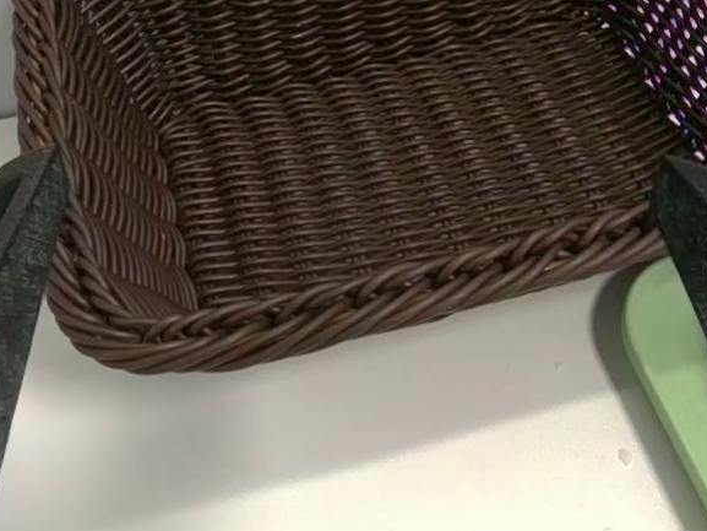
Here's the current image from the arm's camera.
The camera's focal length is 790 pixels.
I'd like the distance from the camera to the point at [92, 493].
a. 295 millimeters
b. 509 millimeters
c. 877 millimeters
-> a.
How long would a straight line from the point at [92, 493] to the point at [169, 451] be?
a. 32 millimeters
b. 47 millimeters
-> a.
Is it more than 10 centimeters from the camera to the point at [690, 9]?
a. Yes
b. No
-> a.
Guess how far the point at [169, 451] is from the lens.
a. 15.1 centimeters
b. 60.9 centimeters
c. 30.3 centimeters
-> c.
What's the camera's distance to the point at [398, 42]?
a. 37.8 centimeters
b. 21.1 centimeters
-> a.
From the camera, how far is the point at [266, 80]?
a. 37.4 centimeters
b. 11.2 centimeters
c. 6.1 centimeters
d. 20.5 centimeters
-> a.
